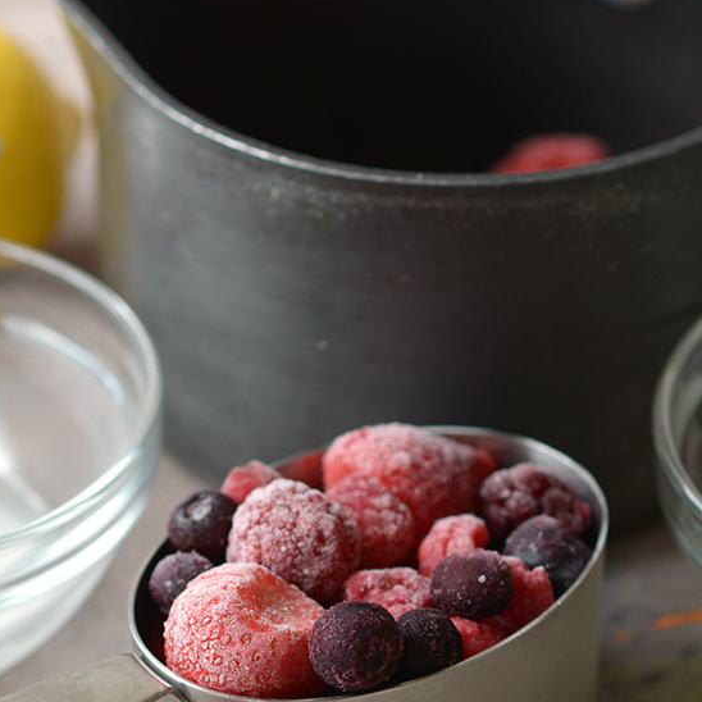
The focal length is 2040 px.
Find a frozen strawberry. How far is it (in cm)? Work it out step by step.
Pixel: (411, 468)
Edges: (327, 447), (479, 484)
Apparent size = sqrt((479 - 327)^2 + (484 - 447)^2) = 156 px
True size ≈ 3.5 cm
Distance from the camera = focal length * true size / apparent size = 2040 * 3.5 / 156 = 45.8 cm
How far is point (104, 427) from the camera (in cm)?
54.6
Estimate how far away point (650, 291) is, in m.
0.481
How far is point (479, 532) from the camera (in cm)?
44.3
